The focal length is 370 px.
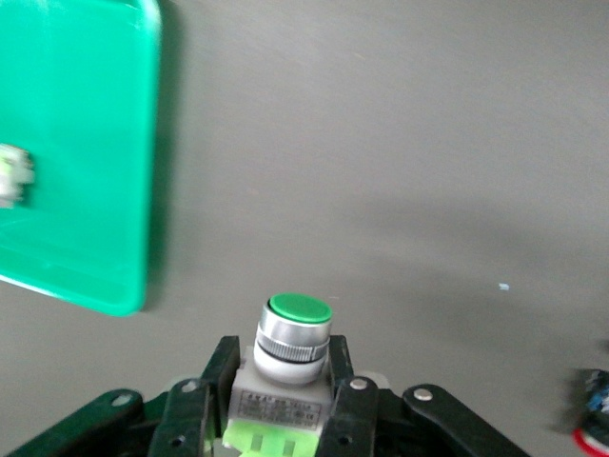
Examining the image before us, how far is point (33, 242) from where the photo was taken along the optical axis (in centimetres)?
43.0

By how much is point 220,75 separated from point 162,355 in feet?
1.07

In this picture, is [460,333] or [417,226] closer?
[417,226]

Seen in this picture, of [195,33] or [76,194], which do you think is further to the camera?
[76,194]

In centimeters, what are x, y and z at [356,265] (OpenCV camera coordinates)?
(4.7, 3.1, 35.7)

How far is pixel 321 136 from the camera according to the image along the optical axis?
1.072 ft

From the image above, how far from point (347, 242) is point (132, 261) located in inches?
8.64

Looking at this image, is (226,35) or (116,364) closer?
(226,35)

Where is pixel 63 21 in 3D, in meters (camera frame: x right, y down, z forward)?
(-0.227, -0.197, 0.341)

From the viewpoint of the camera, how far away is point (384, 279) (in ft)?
1.17

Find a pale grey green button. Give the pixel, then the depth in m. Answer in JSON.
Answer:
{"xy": [296, 327], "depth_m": 0.130}

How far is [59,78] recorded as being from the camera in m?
0.36

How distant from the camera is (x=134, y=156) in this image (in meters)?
0.37

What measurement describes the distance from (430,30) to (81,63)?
0.32 metres

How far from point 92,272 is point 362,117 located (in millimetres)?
347

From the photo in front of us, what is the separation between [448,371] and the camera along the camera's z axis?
0.37 metres

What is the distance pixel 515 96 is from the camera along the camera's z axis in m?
0.29

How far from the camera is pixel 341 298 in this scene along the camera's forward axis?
1.220ft
